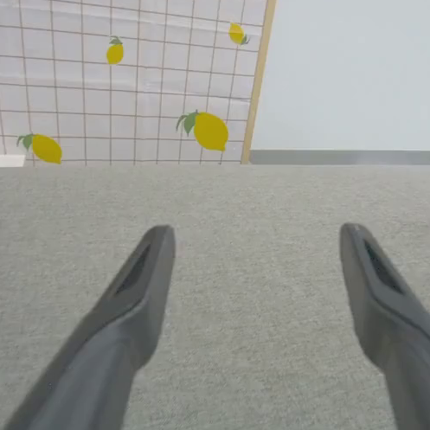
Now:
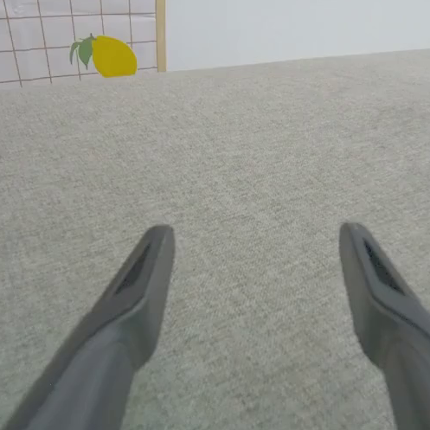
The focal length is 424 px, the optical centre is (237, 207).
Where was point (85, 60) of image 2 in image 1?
[187, 129]
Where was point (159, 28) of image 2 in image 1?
[251, 110]
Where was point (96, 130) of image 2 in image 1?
[202, 211]
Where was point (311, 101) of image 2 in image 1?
[352, 209]
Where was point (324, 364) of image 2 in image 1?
[312, 376]
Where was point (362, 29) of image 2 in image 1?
out of view
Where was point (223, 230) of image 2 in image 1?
[271, 292]
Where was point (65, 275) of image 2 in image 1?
[181, 300]
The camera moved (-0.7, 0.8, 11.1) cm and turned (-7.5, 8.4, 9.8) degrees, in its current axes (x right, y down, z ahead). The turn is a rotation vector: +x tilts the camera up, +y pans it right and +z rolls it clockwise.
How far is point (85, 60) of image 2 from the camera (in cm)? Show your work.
In image 1: (187, 129)
Lens distortion: small
With the camera's turn undone = (187, 129) rotated by (7.5, -8.4, -9.8) degrees = (101, 83)
Shift in y = 83 - 60 = 23 px
Pixels from centre = 83 - 207 = -124 px
Depth = (focal length * move down - pixels from centre * move ahead) / shift = (424 * 0.8 - (-124) * 11.1) / 23 = (339.2 - (-1376.4)) / 23 = 1715.6 / 23 = 74.6 cm
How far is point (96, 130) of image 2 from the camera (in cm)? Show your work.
In image 1: (202, 211)
Lens distortion: small
With the camera's turn undone = (202, 211) rotated by (7.5, -8.4, -9.8) degrees = (134, 166)
Shift in x = 134 - 96 = 38 px
Pixels from centre = 134 - 237 = -103 px
Depth = (focal length * move right - pixels from centre * move ahead) / shift = (424 * (-0.7) - (-103) * 11.1) / 38 = (-296.8 - (-1143.3)) / 38 = 846.5 / 38 = 22.3 cm
